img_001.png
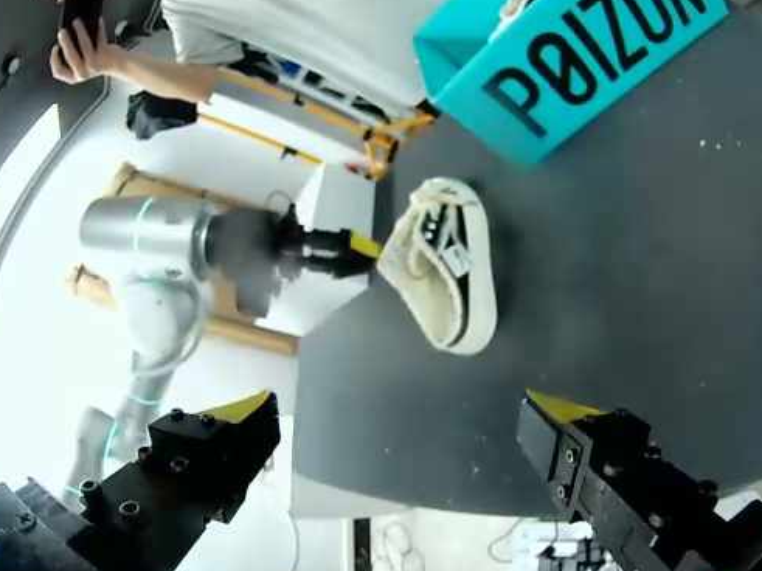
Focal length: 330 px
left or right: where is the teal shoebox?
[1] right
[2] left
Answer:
1
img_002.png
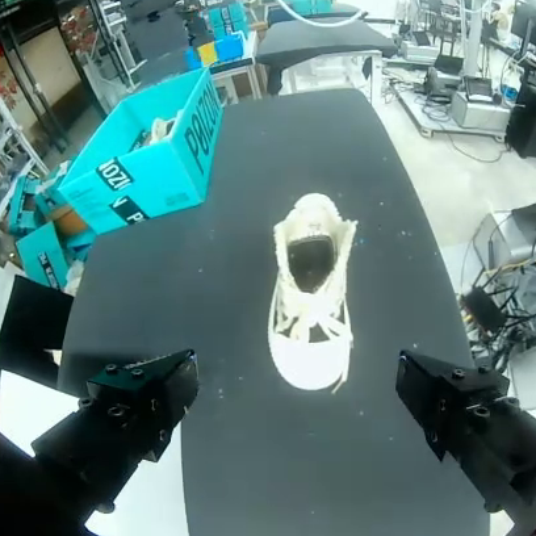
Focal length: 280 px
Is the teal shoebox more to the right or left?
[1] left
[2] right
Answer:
1
